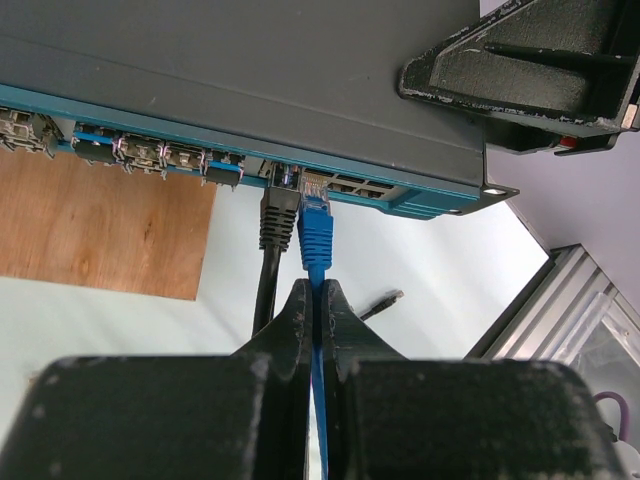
camera range to the blue plug near <316, 225>: 0.15 m
closer one (the black plug near <277, 215>, the brown wooden board near <100, 220>): The black plug
3D dist the black plug near <277, 215> to point <443, 203>: 0.08 m
